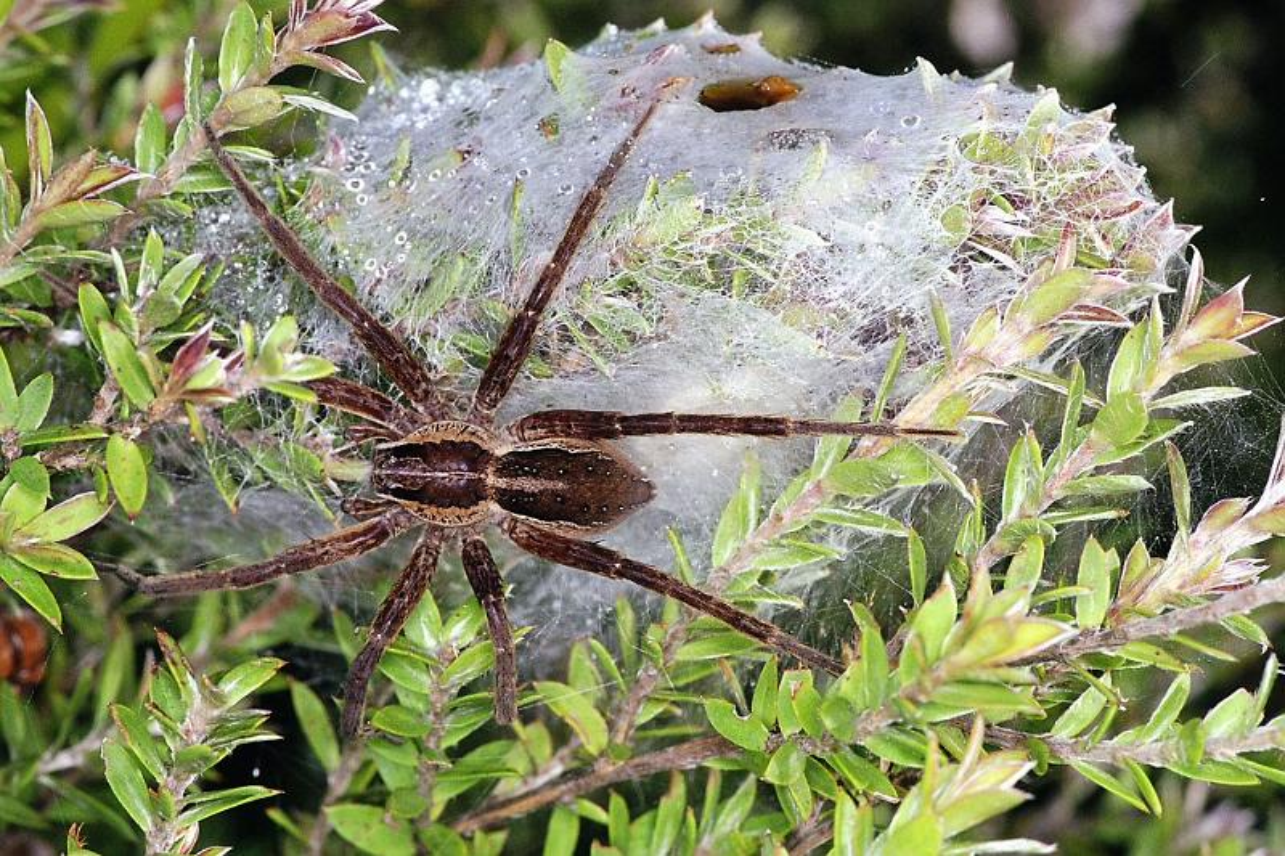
How much is the width of the dense web sheet?
Approximately 3 cm.

I'd like to know the width of the brown spider at (492, 469).
Just about 4 cm.

Determine the length of the dense web sheet.
I'd guess 6 cm.

Quick one: depth of the brown spider at (492, 469)?
The brown spider at (492, 469) sits about 12 cm away.

